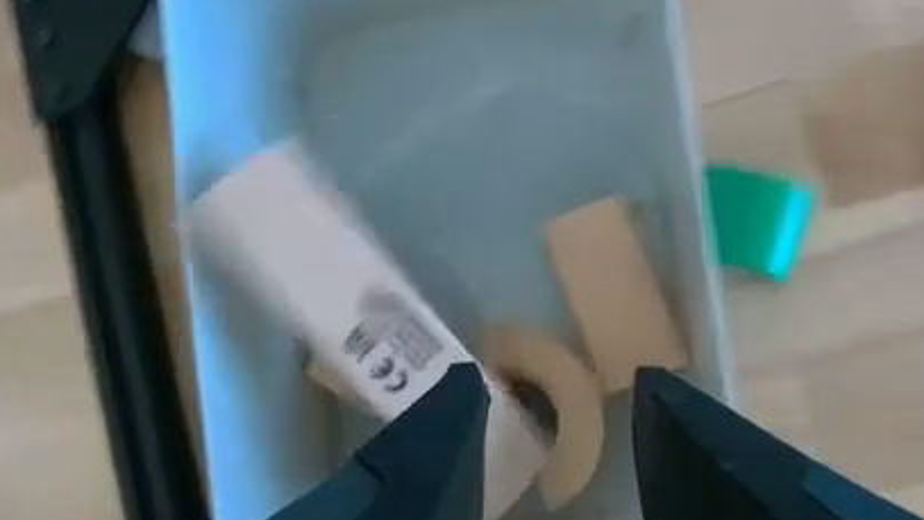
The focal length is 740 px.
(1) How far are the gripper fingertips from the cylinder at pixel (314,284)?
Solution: 0.115 m
